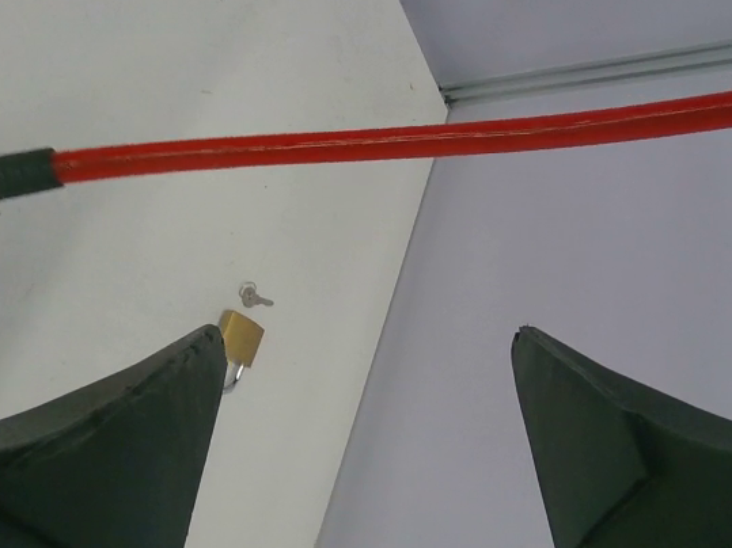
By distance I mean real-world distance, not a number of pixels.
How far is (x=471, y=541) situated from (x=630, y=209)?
468 mm

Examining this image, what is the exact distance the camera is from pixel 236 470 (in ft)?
1.657

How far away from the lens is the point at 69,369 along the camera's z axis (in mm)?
366

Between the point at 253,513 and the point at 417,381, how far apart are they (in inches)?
10.76

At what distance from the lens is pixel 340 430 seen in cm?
65.5

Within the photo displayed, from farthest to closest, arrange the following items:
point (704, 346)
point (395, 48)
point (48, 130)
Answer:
point (395, 48) > point (704, 346) > point (48, 130)

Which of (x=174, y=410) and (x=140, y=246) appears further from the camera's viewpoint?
(x=140, y=246)

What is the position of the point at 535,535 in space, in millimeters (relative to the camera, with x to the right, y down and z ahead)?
(181, 279, 555)

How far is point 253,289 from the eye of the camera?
1.687 ft

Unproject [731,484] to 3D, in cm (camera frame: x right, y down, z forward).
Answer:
(4.2, 2.4, 5.9)

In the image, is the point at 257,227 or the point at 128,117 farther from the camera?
the point at 257,227

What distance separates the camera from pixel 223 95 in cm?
47.6

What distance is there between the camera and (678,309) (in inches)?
24.01

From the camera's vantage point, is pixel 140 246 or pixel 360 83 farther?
pixel 360 83

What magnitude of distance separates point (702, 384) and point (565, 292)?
18.7 centimetres

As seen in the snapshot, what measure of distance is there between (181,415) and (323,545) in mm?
598

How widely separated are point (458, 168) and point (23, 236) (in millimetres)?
663

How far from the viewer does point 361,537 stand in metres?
0.631

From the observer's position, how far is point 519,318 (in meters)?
0.690

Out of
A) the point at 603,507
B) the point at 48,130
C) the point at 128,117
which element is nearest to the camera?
the point at 603,507

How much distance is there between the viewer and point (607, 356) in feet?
2.026

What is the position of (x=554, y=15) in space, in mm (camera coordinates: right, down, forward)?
(281, -386, 778)

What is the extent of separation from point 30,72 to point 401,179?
0.507m
